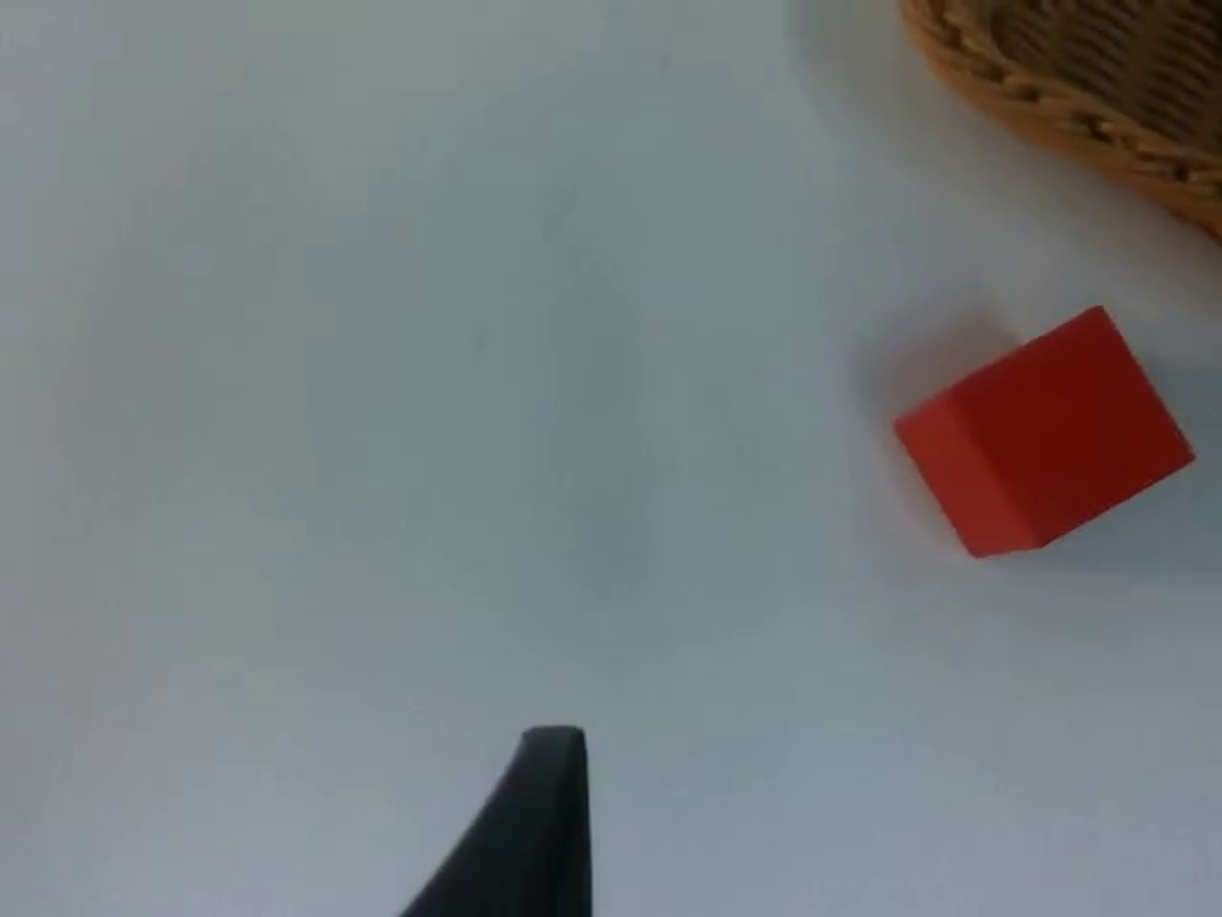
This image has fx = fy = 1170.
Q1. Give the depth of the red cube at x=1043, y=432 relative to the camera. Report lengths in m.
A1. 0.306 metres

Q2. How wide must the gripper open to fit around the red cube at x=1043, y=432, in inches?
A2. 2.6 inches

